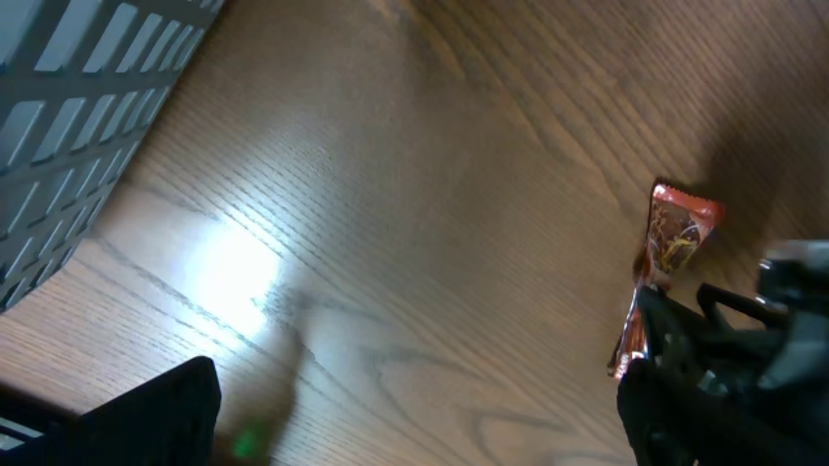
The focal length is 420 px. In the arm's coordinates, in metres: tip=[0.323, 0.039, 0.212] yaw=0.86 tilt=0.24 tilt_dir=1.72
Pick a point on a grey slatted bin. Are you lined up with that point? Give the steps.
Grey slatted bin: at (96, 53)
Where the gripper would land: (368, 196)
Error right in the image: about -0.102 m
Error up in the image: about 0.080 m
Image right, in the arm's axes = (cos(yaw), sin(yaw)) = (cos(0.86), sin(0.86)) = (0.652, 0.758)
Image up, in the arm's axes = (-sin(yaw), cos(yaw)) = (-0.758, 0.652)
Move = error right * image right + error up * image up = -0.102 * (0.652, 0.758) + 0.080 * (-0.758, 0.652) = (-0.127, -0.025) m
Target = tip + move = (0.323, 0.039) + (-0.127, -0.025) = (0.196, 0.014) m
Distance to move = sqrt((-0.127)^2 + (-0.025)^2) = 0.129 m
Lined up (within 0.02 m)? 0.129 >= 0.02, so no
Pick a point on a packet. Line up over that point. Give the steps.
Packet: at (683, 218)
Where the gripper would land: (368, 196)
Error right in the image: about 0.250 m
Error up in the image: about -0.019 m
Image right, in the arm's axes = (cos(yaw), sin(yaw)) = (cos(0.86), sin(0.86)) = (0.652, 0.758)
Image up, in the arm's axes = (-sin(yaw), cos(yaw)) = (-0.758, 0.652)
Move = error right * image right + error up * image up = 0.250 * (0.652, 0.758) + (-0.019) * (-0.758, 0.652) = (0.177, 0.177) m
Target = tip + move = (0.323, 0.039) + (0.177, 0.177) = (0.500, 0.216) m
Distance to move = sqrt(0.177^2 + 0.177^2) = 0.250 m
Lined up to begin with (within 0.02 m)? 0.250 >= 0.02, so no
